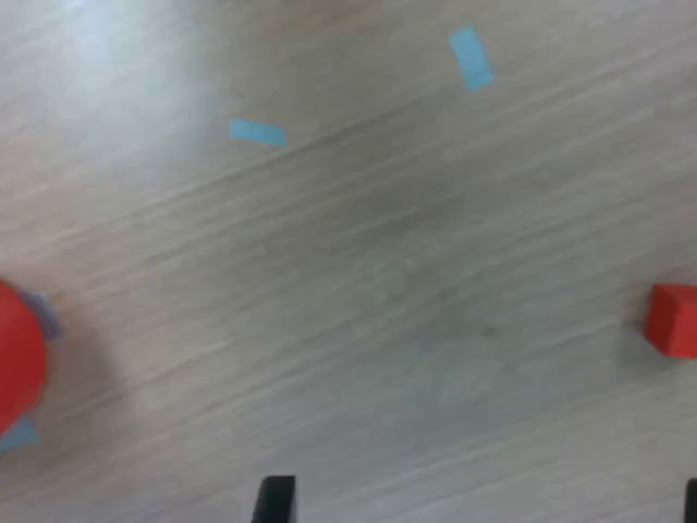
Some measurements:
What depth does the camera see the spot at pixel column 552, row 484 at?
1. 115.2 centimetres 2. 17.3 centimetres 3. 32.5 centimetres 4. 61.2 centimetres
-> 3. 32.5 centimetres
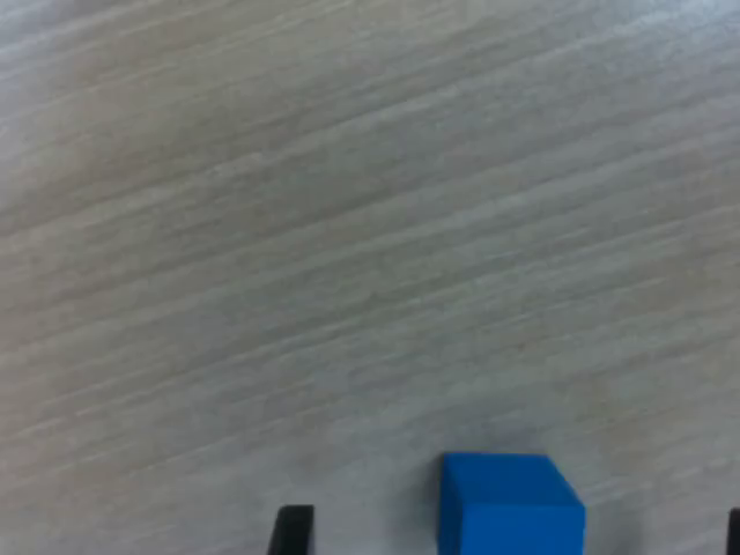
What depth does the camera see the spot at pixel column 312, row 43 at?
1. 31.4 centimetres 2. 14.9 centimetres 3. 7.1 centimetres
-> 2. 14.9 centimetres
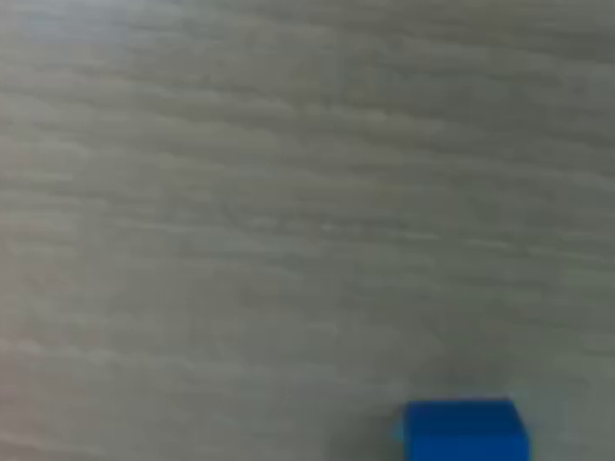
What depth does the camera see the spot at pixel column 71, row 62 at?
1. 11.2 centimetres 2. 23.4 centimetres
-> 2. 23.4 centimetres
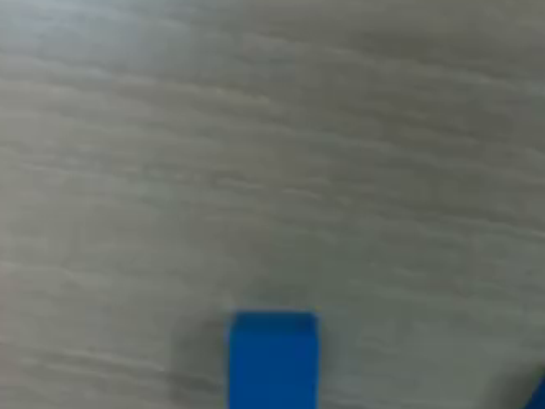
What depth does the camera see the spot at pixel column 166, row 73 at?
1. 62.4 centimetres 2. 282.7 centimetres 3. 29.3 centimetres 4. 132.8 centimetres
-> 3. 29.3 centimetres
